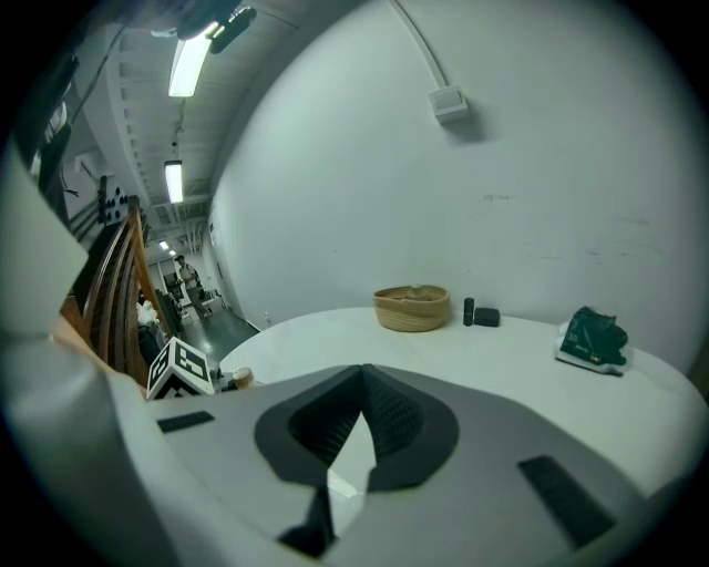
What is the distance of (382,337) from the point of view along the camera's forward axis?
1.428 feet

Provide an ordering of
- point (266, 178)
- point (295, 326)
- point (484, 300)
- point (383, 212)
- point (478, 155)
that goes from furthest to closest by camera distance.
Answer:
point (266, 178)
point (295, 326)
point (383, 212)
point (484, 300)
point (478, 155)

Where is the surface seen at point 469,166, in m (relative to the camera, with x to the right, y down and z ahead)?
(0.283, -0.290, 0.326)

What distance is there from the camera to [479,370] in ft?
0.828

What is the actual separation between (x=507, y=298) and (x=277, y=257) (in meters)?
1.204

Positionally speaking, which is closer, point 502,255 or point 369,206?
point 502,255

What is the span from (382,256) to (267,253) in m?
0.970

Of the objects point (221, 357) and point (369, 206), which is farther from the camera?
point (221, 357)

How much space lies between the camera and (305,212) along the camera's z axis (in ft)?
2.490

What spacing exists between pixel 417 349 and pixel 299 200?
806mm

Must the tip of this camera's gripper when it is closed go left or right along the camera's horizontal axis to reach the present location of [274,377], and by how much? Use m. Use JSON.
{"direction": "left", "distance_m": 0.188}

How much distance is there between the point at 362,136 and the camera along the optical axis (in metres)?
0.467

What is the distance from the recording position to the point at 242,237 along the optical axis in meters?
1.474

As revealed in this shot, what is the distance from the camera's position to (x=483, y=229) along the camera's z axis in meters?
0.356

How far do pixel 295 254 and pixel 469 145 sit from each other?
904 mm

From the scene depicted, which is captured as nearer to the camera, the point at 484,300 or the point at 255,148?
the point at 484,300

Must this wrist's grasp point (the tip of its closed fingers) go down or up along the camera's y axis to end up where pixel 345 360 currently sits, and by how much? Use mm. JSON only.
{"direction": "down", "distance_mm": 133}

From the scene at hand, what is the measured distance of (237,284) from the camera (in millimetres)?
2114

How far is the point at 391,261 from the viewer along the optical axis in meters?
0.557

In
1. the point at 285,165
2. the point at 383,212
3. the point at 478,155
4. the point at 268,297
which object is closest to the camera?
the point at 478,155

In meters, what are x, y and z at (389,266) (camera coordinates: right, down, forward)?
(0.112, -0.051, 0.566)

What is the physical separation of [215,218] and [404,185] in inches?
123.03

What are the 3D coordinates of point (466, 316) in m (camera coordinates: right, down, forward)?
(0.283, 0.090, 0.380)

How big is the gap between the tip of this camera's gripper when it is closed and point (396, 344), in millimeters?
320

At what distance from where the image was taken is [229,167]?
4.318 ft

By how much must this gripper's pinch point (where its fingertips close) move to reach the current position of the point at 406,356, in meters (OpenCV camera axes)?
(0.116, 0.113, 0.238)

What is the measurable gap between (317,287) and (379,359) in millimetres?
597
